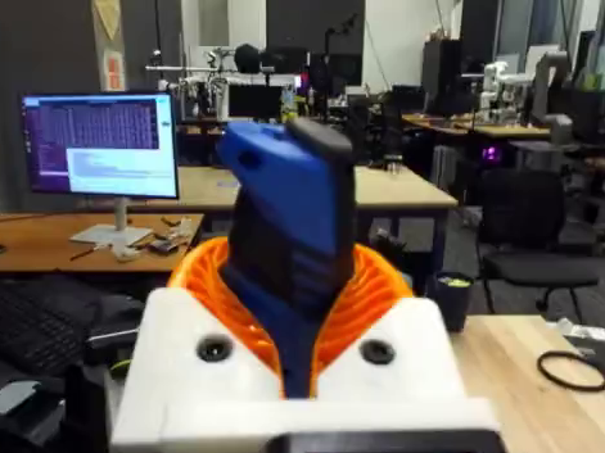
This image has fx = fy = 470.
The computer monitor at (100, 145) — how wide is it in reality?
Probably around 0.36 metres.

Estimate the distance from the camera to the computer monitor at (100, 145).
About 1.67 metres from the camera.

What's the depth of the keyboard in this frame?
It's about 0.96 metres away.

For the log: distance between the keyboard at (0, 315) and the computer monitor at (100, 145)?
0.86 metres

